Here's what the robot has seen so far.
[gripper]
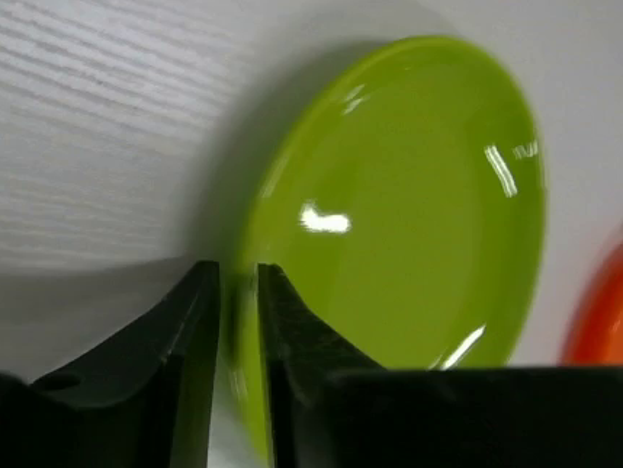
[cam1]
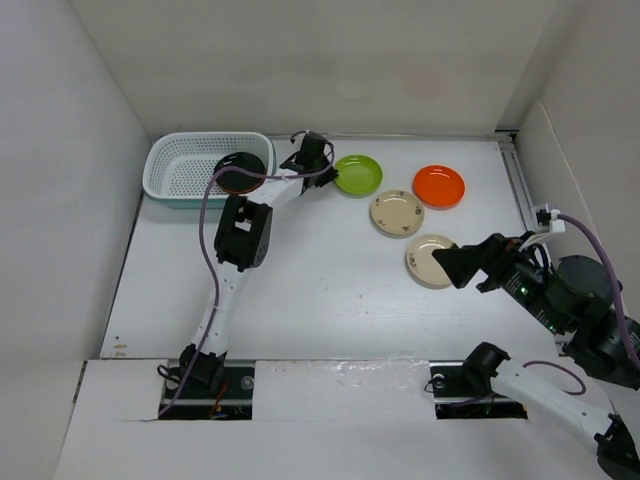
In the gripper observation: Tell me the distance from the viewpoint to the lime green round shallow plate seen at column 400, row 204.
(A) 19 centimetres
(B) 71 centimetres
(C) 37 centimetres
A
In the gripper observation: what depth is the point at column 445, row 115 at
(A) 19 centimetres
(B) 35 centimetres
A
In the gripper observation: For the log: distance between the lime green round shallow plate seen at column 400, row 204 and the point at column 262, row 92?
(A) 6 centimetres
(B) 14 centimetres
A
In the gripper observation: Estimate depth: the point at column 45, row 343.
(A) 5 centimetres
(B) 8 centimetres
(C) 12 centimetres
C
